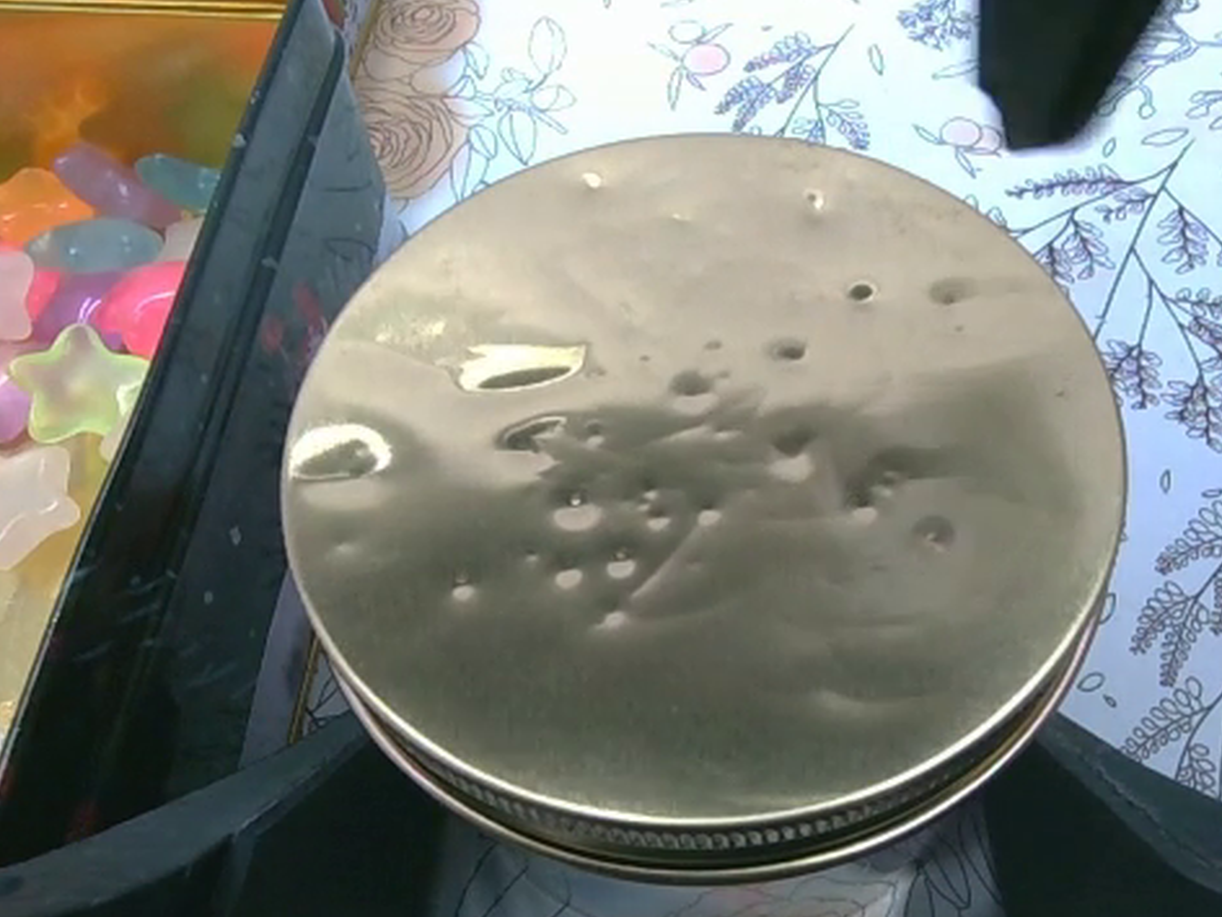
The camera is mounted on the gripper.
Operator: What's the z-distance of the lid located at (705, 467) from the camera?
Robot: 3.7 inches.
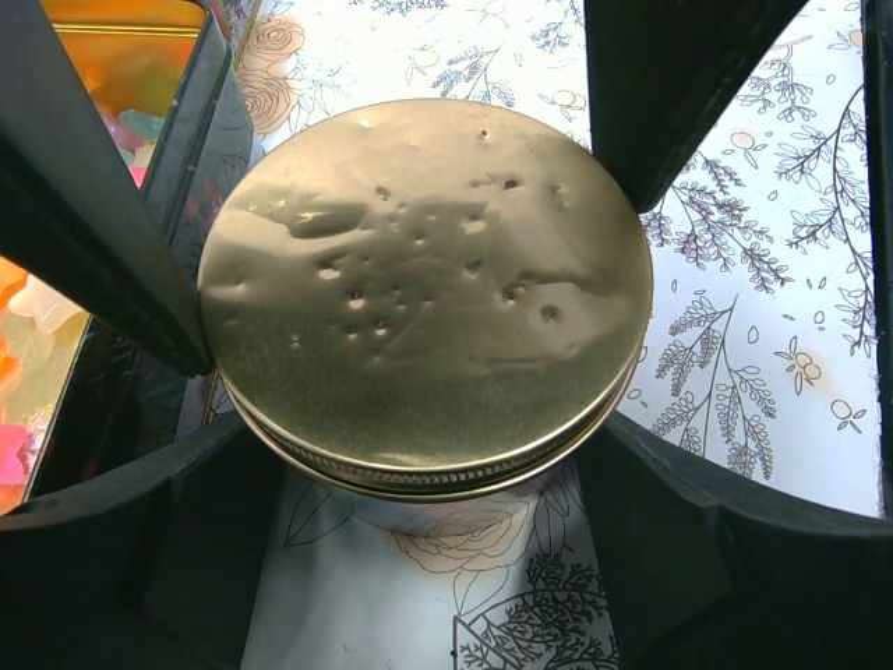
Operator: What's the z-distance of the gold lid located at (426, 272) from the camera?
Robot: 3.7 inches.
